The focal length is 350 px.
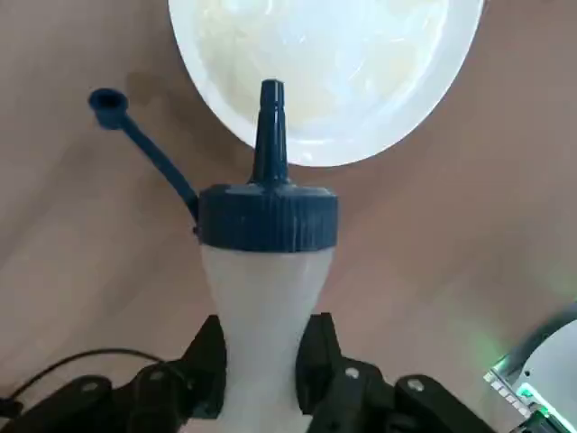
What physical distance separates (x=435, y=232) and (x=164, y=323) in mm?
254

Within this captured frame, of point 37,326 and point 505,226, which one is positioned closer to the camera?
point 37,326

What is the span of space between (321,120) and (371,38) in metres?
0.06

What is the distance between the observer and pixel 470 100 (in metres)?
0.27

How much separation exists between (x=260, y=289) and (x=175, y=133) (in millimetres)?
149

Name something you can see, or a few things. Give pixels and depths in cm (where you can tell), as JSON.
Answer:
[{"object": "white IKEA plate", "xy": [329, 63], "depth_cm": 22.2}, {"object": "transparent sauce bottle", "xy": [263, 299]}]

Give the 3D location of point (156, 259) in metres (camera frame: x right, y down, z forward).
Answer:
(-0.099, 0.029, 0.255)

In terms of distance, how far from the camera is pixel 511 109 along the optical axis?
0.28m

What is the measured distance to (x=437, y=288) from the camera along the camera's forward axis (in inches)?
14.66

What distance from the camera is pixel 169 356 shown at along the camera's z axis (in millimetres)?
306

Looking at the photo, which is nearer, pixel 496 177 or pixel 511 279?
pixel 496 177

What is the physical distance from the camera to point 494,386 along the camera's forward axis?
1.762 feet

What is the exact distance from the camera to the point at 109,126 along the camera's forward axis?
197mm

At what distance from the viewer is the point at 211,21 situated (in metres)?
0.19

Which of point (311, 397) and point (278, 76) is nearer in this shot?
point (311, 397)

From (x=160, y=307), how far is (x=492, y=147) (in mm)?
308

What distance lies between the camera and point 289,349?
112 millimetres

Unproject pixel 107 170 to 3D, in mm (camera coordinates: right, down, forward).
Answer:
(-113, -31, 214)
